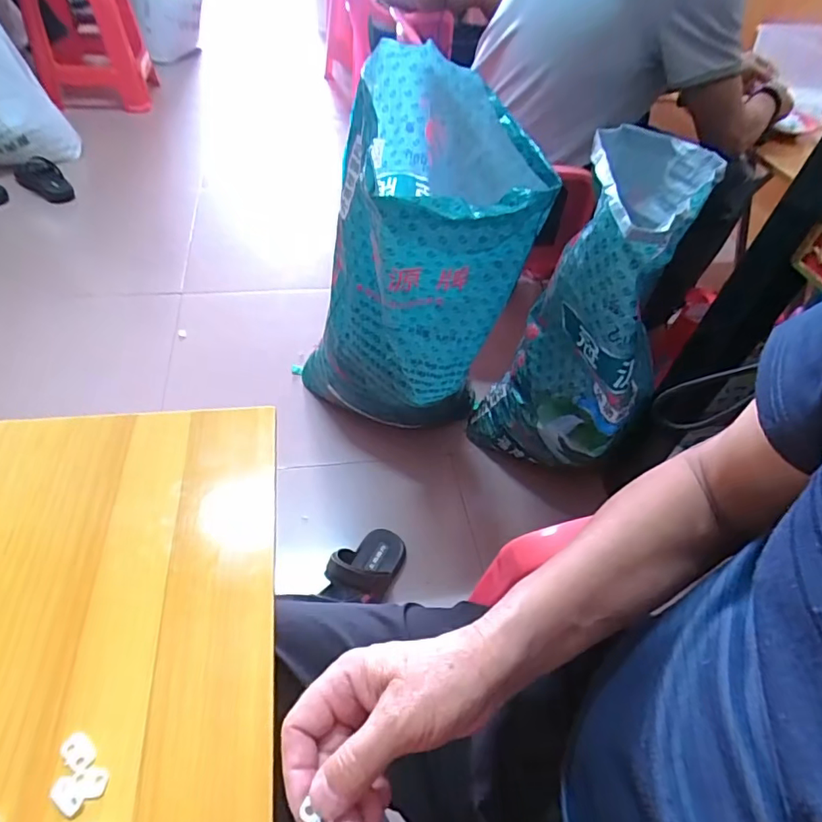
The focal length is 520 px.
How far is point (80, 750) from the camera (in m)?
0.298
